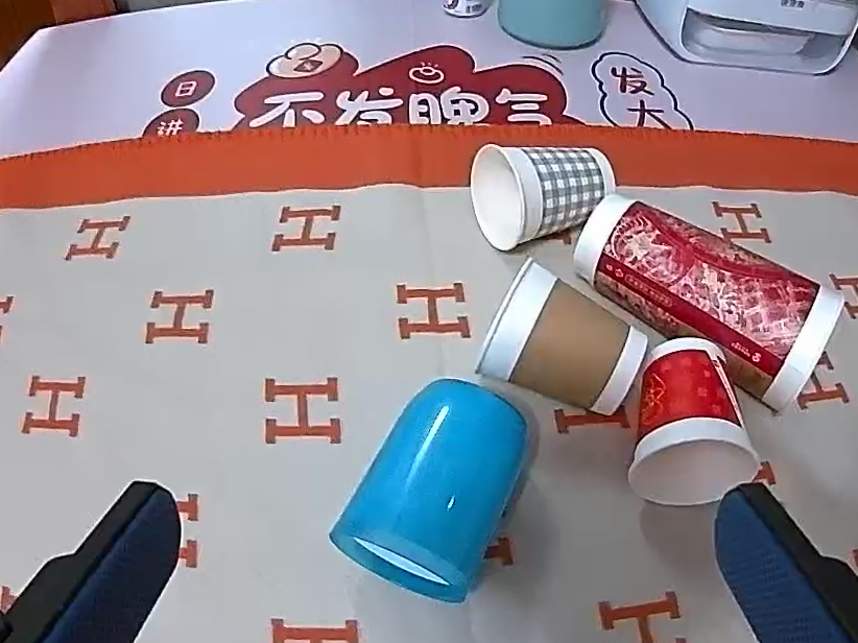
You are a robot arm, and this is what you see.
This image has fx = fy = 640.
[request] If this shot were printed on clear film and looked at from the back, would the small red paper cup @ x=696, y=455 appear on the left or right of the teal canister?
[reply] Left
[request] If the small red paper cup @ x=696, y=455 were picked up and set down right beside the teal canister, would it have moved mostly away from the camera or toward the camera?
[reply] Away from the camera
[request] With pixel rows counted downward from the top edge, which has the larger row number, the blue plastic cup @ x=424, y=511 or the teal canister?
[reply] The blue plastic cup
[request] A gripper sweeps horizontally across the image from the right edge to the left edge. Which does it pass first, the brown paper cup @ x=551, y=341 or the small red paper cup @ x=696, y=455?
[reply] The small red paper cup
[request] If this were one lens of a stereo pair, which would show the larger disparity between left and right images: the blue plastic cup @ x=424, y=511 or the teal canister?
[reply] The blue plastic cup
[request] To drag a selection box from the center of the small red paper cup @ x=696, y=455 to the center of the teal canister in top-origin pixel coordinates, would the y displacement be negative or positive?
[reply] Negative
